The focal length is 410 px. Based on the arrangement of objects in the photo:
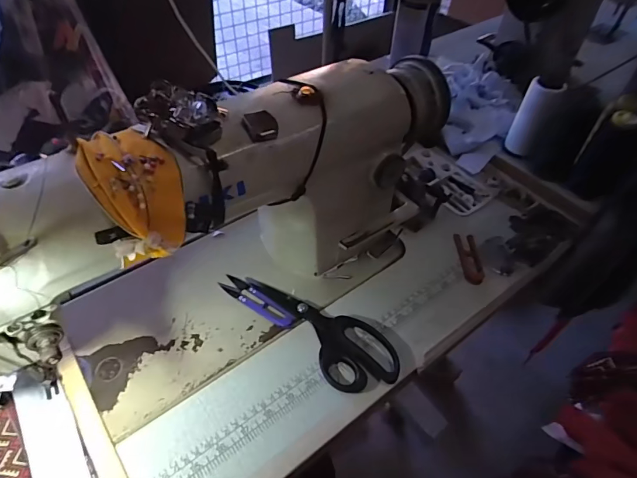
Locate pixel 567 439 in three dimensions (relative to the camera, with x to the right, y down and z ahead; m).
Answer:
(0.403, 0.325, 0.664)

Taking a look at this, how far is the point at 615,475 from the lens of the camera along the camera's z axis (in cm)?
62.2

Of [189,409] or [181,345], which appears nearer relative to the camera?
[189,409]

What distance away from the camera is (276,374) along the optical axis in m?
0.416

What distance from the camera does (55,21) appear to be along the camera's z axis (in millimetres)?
1216

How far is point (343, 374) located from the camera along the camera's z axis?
1.368ft

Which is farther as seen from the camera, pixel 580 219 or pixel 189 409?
pixel 580 219

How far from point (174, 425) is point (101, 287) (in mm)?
194

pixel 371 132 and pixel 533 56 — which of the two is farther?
pixel 533 56

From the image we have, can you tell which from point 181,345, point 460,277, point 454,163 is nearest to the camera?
point 181,345

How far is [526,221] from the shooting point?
547mm

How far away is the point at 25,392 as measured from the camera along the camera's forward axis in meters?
0.386

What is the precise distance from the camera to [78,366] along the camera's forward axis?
1.350ft

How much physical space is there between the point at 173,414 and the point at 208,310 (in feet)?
0.373

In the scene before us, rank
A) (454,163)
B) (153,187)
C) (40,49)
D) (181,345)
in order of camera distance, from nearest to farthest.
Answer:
(153,187), (181,345), (454,163), (40,49)

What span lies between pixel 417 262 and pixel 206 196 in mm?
300

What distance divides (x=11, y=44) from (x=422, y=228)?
126.4 cm

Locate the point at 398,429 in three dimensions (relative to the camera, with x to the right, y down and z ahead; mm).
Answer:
(196, 467, 1007)

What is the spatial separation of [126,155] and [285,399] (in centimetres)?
26.4

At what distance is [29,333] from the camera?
0.964 feet

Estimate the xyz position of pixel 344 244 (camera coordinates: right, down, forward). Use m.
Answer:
(0.028, 0.006, 0.445)

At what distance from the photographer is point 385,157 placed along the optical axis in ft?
1.377

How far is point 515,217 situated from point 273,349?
37.3 cm
